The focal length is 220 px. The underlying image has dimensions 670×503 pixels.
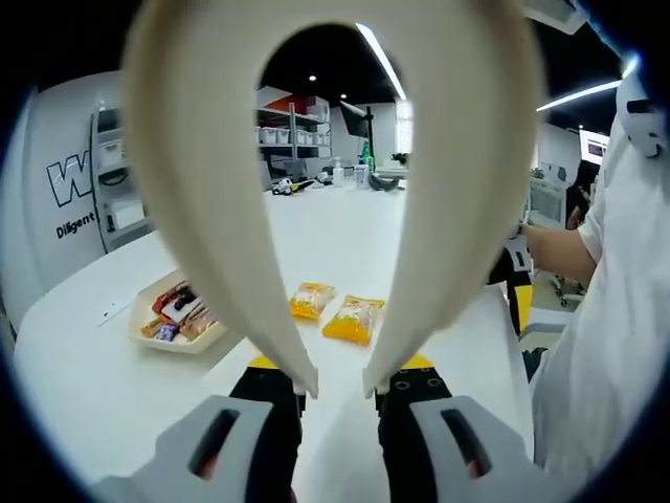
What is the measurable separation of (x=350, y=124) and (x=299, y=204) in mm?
1337

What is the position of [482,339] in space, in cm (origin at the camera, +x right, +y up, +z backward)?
(15.7, -9.8, -19.3)

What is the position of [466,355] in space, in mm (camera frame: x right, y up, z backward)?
(128, -107, -178)

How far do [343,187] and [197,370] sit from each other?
1.257m

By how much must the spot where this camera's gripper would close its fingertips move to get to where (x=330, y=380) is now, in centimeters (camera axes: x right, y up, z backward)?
(-0.6, -6.5, -4.7)

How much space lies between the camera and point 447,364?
0.173m

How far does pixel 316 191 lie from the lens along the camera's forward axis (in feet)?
3.989

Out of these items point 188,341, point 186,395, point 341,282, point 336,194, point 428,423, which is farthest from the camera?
point 336,194

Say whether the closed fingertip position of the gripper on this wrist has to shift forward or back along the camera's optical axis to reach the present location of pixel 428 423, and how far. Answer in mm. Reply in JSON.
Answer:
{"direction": "back", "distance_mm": 81}

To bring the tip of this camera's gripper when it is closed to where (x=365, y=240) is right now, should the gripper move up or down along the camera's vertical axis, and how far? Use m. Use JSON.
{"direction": "up", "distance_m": 0.071}

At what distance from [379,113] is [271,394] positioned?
17.396 feet

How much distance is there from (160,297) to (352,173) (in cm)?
152.7

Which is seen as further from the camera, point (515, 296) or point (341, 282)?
point (341, 282)

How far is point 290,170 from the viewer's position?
3.348 meters

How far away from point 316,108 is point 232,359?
489.0cm

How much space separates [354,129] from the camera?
1823mm

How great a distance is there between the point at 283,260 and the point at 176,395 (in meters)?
0.301

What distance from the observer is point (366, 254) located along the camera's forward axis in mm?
413

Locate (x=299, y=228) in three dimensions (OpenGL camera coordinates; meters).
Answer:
(-0.105, 0.056, -0.576)

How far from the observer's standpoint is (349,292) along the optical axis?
30.1 centimetres

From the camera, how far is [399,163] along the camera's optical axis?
3.323 m

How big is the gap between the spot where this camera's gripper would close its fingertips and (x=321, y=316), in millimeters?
135

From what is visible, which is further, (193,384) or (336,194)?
(336,194)

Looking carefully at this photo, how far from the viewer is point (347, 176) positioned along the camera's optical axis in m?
1.504

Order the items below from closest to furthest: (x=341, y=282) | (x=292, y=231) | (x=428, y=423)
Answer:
(x=428, y=423), (x=341, y=282), (x=292, y=231)

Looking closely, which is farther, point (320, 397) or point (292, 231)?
point (292, 231)

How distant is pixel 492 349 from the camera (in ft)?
0.576
